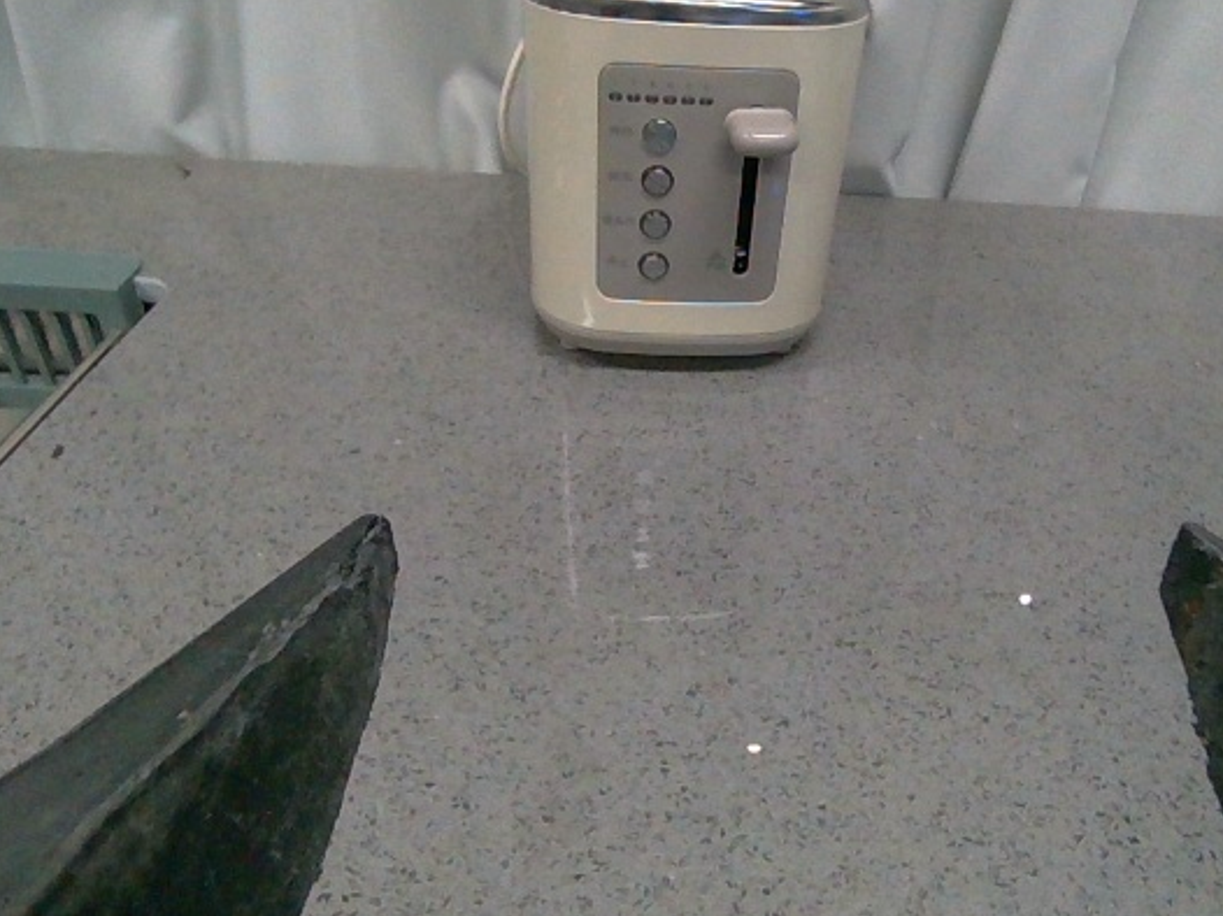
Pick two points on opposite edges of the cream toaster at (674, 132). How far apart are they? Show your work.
True size ≈ 14.5 cm
Edges: (528, 132), (847, 132)
Size in the image = 847 - 528 = 319 px
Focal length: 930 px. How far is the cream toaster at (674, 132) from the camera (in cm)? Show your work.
Depth = focal length * true size / size in the image = 930 * 14.5 / 319 = 42.3 cm
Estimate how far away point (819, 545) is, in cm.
38.5
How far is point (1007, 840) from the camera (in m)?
0.28
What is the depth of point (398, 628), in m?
0.33
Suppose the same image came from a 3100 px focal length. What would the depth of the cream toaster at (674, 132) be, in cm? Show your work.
Depth = focal length * true size / size in the image = 3100 * 14.5 / 319 = 140.9 cm
